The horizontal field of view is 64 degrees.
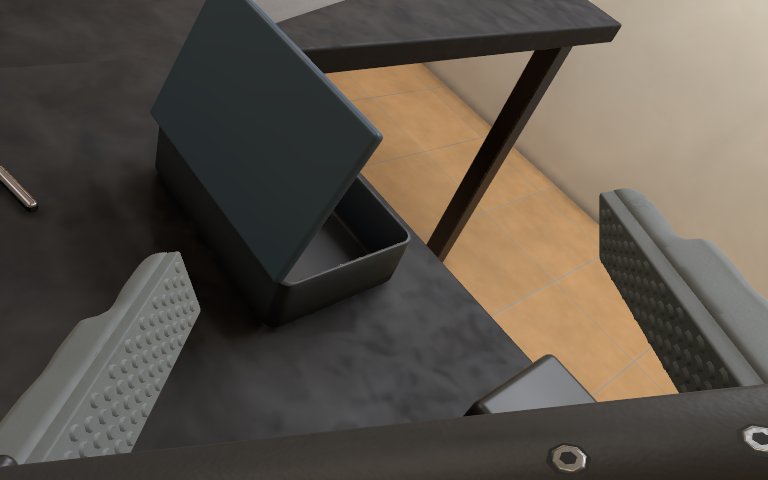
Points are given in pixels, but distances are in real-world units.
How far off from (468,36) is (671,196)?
123.5cm

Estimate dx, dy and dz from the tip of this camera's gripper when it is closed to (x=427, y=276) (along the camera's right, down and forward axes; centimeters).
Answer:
(3.5, 2.7, 34.3)

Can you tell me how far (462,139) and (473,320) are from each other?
1.723 metres

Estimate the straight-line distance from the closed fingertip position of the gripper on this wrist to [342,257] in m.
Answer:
0.323

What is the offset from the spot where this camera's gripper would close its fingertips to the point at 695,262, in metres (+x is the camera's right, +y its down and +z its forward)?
(0.060, 0.001, -0.046)

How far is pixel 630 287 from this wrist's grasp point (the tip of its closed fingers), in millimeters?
61

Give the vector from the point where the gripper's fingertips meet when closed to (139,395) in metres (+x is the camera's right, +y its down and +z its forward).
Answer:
(-0.055, 0.030, -0.032)

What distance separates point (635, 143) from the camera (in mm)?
1896

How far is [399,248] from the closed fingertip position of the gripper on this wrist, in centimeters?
28.5

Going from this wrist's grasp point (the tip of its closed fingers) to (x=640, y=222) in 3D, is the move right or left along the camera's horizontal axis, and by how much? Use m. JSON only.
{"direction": "right", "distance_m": 0.056}

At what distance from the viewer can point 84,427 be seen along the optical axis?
4.47 inches

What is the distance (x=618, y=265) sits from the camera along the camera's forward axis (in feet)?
0.473

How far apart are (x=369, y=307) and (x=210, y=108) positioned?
0.183 metres

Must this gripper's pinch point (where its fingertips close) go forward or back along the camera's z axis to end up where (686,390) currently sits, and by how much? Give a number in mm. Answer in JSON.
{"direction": "back", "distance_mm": 52}

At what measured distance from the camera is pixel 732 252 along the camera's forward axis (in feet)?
5.807

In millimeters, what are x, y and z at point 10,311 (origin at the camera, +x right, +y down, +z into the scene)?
(-224, 43, 365)

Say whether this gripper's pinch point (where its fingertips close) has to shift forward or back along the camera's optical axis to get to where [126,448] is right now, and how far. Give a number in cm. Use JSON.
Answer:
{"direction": "back", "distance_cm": 3.8}

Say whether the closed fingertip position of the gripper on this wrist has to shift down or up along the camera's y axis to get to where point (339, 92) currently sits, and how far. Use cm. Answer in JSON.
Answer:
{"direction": "up", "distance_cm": 8.8}

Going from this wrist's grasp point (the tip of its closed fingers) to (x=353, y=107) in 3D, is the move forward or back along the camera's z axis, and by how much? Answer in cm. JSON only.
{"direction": "forward", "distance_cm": 17.6}

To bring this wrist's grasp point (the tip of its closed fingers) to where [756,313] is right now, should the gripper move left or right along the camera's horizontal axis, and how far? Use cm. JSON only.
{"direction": "right", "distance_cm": 6.2}
